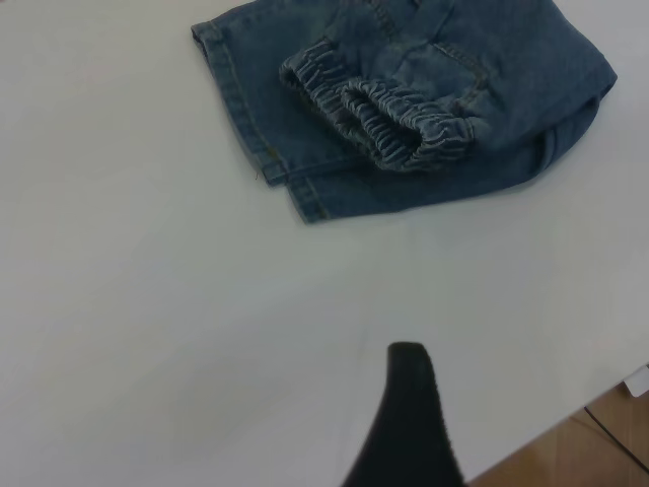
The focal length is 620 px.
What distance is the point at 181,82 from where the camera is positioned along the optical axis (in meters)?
0.55

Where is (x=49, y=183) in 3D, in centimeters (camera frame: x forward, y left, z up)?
(50.0, 22.5, 5.4)

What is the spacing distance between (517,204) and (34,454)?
38.8 centimetres

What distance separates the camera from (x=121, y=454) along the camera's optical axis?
40.2cm

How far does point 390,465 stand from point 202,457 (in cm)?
34.5

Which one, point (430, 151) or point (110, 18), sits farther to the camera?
point (110, 18)

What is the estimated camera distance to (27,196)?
49.4 centimetres

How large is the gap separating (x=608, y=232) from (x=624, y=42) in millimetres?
208

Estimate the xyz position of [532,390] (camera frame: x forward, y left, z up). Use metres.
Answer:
(0.426, -0.137, -0.095)

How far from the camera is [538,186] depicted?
0.50 metres

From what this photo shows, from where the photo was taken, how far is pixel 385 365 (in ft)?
1.42

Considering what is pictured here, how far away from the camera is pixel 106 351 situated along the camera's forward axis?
43.5 cm

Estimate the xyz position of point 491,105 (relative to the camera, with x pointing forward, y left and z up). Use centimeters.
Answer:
(45.4, -11.6, 10.6)

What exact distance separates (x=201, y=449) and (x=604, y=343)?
11.28 inches

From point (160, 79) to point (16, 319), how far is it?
0.779ft

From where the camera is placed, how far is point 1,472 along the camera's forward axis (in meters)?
0.40

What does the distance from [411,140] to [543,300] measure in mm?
152

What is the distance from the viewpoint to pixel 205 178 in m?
0.50

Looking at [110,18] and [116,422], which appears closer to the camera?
[116,422]

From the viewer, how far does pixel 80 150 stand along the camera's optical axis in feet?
1.69

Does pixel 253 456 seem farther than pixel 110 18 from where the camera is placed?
No
